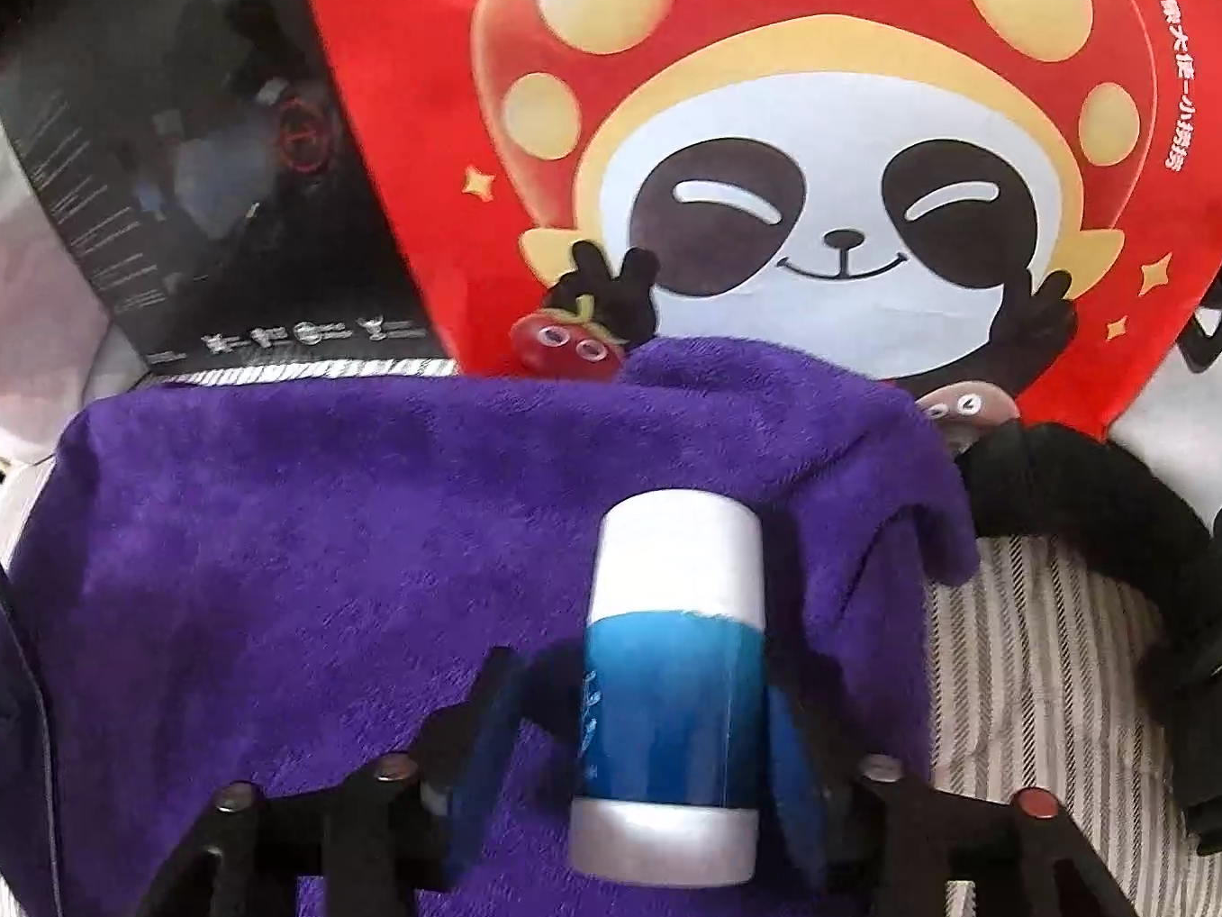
Do you know how wide the blue-white bottle near <673, 702> is? In centimeters, please. Roughly is fine.

Something like 3 cm.

Distance of the red panda bag near <933, 149> from the lens? In centimeters, please. Roughly is fine.

Roughly 8 cm.

From this vantage point, how far off is the blue-white bottle near <673, 702>? In centimeters, please. Roughly is fine.

It's 9 cm away.

